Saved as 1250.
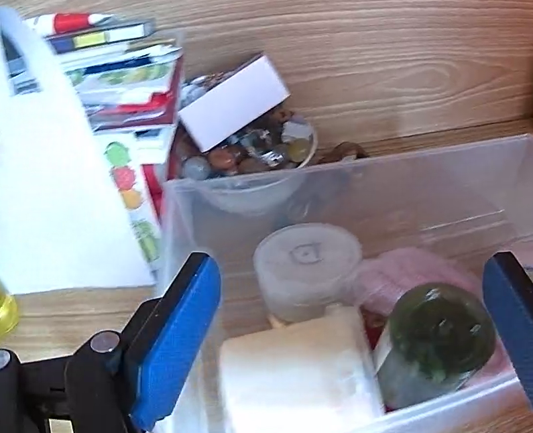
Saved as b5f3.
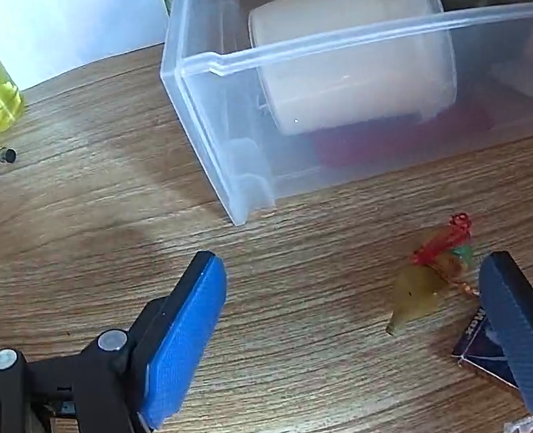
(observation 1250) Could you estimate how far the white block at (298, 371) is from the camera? about 166 millimeters
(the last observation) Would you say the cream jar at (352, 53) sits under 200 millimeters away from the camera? yes
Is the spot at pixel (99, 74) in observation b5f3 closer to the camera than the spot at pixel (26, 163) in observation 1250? no
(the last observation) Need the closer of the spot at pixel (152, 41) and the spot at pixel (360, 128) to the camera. the spot at pixel (360, 128)
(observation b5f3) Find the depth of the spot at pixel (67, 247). about 177 millimeters
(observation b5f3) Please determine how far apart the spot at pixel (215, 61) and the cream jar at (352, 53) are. about 37 millimeters
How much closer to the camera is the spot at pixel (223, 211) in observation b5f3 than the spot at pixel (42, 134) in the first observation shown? 30 millimeters
